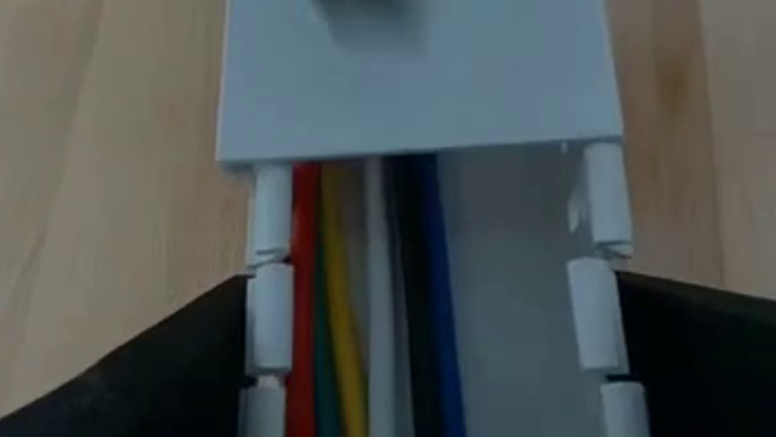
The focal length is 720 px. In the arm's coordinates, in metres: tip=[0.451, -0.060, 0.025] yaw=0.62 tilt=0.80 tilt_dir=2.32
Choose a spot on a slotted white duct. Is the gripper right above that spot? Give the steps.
Slotted white duct: at (420, 21)
Where the gripper would land: (435, 308)
Gap right in the picture ~ 0.001 m
Gap up in the picture ~ 0.030 m
Picture right, in the arm's axes = (cos(yaw), sin(yaw)) = (cos(0.62), sin(0.62)) = (0.814, 0.581)
Picture up, in the arm's axes = (-sin(yaw), cos(yaw)) = (-0.581, 0.814)
Move = gap right * picture right + gap up * picture up = 0.001 * (0.814, 0.581) + 0.030 * (-0.581, 0.814) = (-0.017, 0.025) m
Target = tip + move = (0.451, -0.060) + (-0.017, 0.025) = (0.434, -0.035) m
Distance to move = sqrt((-0.017)**2 + 0.025**2) = 0.030 m
Lined up (within 0.02 m)? 0.030 >= 0.02, so no
